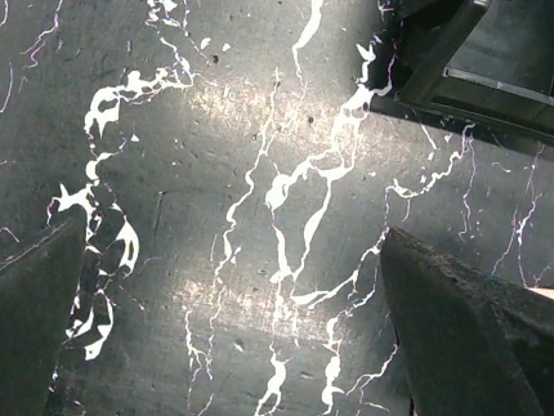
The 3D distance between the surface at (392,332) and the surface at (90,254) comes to 182 mm.
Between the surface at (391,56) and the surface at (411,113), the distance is 36 mm.
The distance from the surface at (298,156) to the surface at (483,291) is 198 mm.
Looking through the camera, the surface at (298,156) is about 289 mm away.
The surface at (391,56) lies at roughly 295 mm from the camera.
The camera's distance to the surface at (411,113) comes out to 302 mm.
